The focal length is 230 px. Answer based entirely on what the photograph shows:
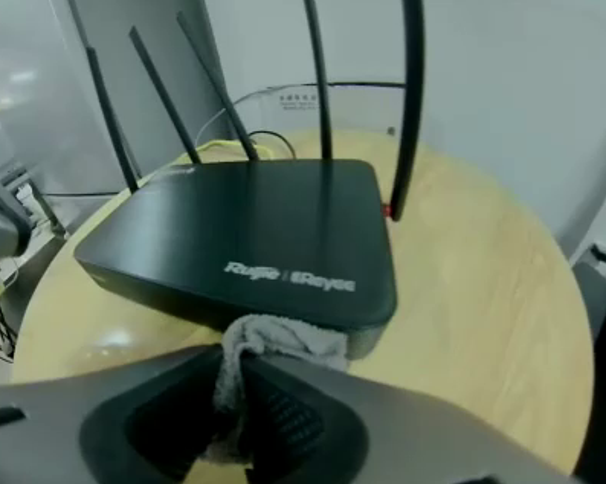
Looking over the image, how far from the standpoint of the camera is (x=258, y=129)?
53.9 centimetres

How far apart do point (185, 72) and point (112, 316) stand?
2.206 ft

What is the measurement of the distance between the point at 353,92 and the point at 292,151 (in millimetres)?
200

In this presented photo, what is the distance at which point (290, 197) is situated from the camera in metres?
0.181

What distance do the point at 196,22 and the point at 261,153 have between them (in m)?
0.604

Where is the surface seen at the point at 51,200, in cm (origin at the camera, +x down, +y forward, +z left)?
(-12.8, 45.0, 79.6)

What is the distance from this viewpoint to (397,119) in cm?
40.6

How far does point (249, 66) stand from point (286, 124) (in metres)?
0.161

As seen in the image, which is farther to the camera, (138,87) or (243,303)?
(138,87)

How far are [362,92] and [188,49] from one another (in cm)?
52.0

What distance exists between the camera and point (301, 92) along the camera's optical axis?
444 millimetres

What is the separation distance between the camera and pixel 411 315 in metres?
0.157

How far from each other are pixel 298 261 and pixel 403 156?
10.9 centimetres

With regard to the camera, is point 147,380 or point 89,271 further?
point 89,271

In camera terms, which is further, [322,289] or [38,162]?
[38,162]

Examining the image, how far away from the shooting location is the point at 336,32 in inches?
14.00

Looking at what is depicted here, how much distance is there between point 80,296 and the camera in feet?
0.506

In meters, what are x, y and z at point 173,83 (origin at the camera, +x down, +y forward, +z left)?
(-0.419, 0.454, 0.311)

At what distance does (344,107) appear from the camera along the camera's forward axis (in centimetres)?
42.9

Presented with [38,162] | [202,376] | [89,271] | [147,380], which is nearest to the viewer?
[147,380]

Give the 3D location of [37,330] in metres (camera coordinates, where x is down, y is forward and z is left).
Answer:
(0.094, 0.119, 0.241)

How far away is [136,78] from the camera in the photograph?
0.335m

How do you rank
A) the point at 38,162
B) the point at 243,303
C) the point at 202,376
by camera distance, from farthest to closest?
the point at 38,162
the point at 243,303
the point at 202,376
